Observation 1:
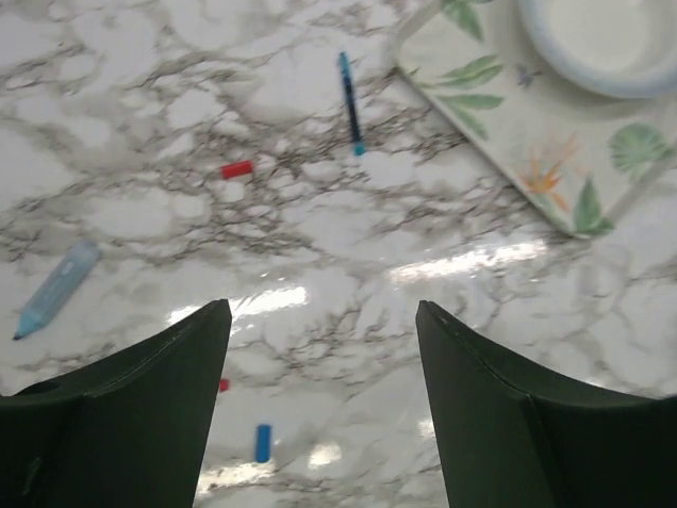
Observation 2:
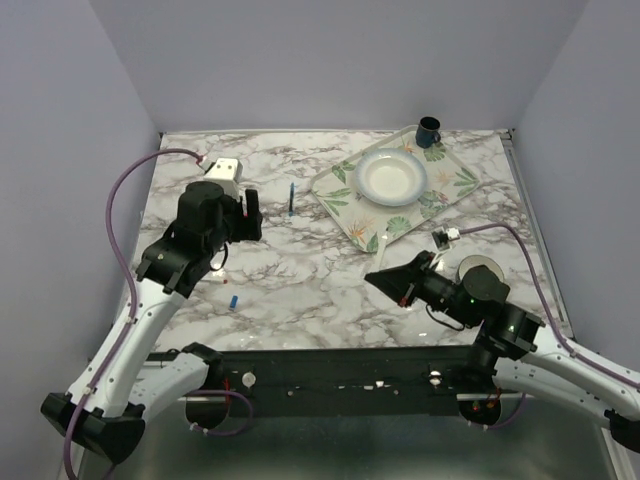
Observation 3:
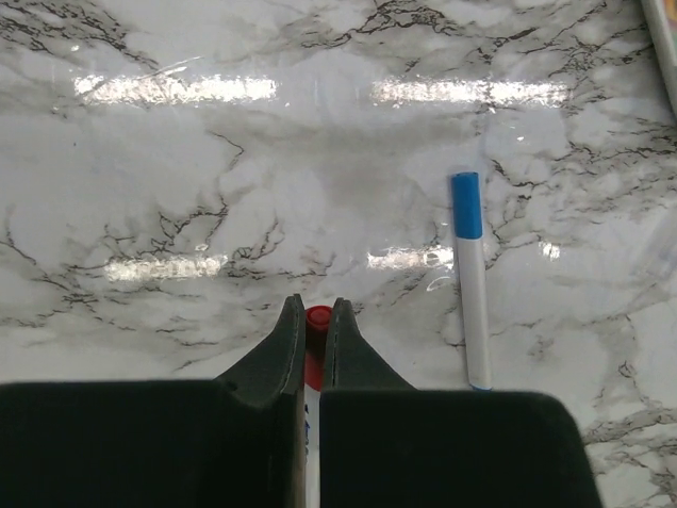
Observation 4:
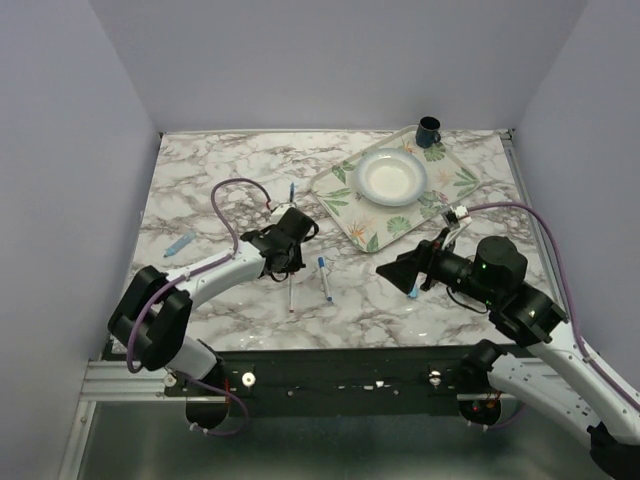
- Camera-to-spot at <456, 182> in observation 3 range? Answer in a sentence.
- The spot at <456, 182> in observation 3 lies at roughly 19.5 centimetres from the camera.
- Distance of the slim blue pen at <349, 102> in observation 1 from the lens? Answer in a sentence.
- The slim blue pen at <349, 102> in observation 1 lies at roughly 43.4 centimetres from the camera.
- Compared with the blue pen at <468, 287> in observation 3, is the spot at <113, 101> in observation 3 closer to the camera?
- Yes
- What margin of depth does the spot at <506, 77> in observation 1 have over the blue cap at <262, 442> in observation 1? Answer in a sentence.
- Behind the blue cap at <262, 442> in observation 1, at a greater camera distance, sits the spot at <506, 77> in observation 1, by 8.7 centimetres.
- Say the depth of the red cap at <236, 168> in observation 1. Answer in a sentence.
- The camera is separated from the red cap at <236, 168> in observation 1 by 41.0 centimetres.
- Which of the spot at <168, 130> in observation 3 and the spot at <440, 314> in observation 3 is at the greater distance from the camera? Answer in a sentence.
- Out of the spot at <168, 130> in observation 3 and the spot at <440, 314> in observation 3, the one further from the camera is the spot at <440, 314> in observation 3.
